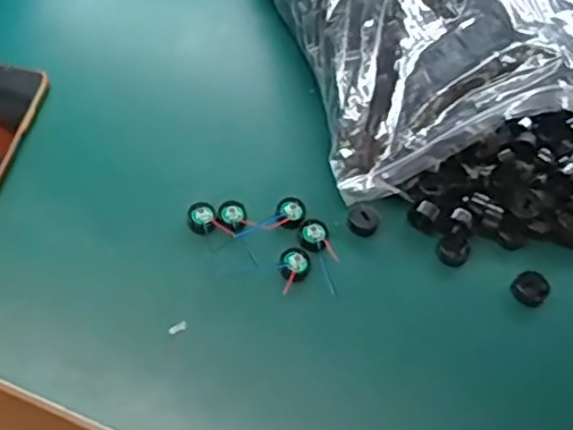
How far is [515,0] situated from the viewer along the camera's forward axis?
50.8cm

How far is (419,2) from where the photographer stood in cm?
51.7

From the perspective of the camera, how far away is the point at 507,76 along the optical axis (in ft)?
1.58

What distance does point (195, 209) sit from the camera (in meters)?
0.48

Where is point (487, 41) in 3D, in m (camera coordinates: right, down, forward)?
(0.136, -0.124, 0.495)

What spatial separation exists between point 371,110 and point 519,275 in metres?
0.15

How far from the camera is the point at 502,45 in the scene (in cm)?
48.7

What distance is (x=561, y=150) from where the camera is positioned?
529 mm

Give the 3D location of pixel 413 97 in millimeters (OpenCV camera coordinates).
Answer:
(89, -88, 512)

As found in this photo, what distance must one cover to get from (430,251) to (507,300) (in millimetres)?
58

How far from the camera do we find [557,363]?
1.572ft

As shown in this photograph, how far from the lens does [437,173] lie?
0.52m

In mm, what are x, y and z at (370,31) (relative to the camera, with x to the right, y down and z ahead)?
(60, -140, 516)

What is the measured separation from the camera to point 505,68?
1.584 ft
